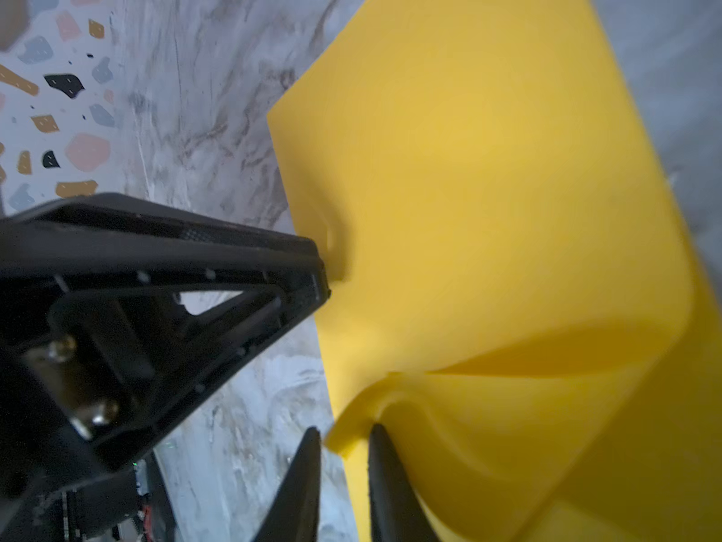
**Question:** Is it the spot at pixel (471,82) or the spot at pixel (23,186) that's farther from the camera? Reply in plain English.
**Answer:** I'd go with the spot at pixel (23,186).

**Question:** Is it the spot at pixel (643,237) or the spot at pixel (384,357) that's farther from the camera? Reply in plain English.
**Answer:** I'd go with the spot at pixel (384,357).

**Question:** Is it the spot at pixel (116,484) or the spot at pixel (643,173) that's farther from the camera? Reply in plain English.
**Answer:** I'd go with the spot at pixel (116,484).

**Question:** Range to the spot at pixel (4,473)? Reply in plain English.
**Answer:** Close to 2.7 inches.

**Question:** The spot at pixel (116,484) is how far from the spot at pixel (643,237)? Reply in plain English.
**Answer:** Just about 19.1 inches.

